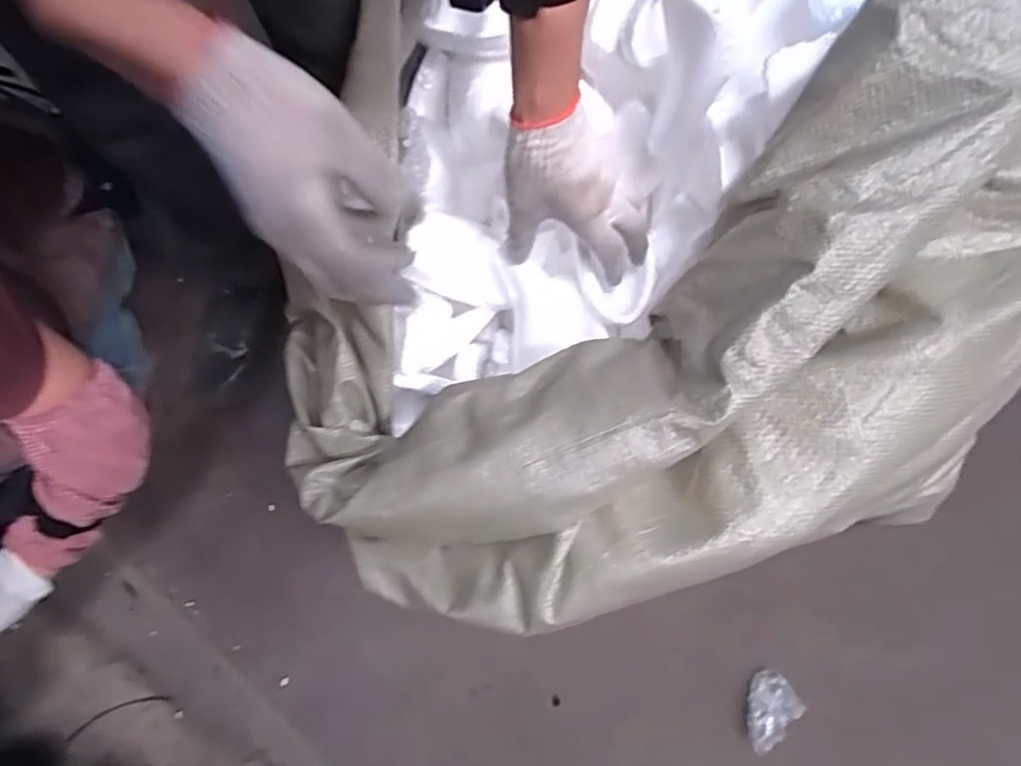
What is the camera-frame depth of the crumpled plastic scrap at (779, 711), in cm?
83.1
